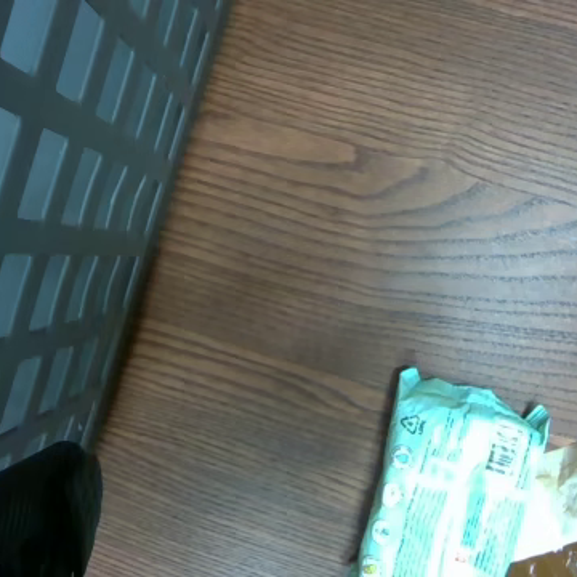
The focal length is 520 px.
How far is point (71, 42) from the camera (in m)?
0.161
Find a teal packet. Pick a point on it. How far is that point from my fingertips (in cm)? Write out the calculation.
Where the fingertips would meet: pixel (334, 473), depth ≈ 9.5 cm
Teal packet: pixel (464, 449), depth ≈ 25.7 cm
Forward = object depth - fingertip depth = 25.7 - 9.5 = 16.2 cm
Right of the fingertips ≈ 6.2 cm
Down from the fingertips ≈ 4.5 cm
Total distance = √(forward² + right² + down²) = √(16.2² + 6.2² + 4.5²) = 17.9 cm
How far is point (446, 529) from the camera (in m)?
0.258
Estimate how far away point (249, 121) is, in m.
0.285
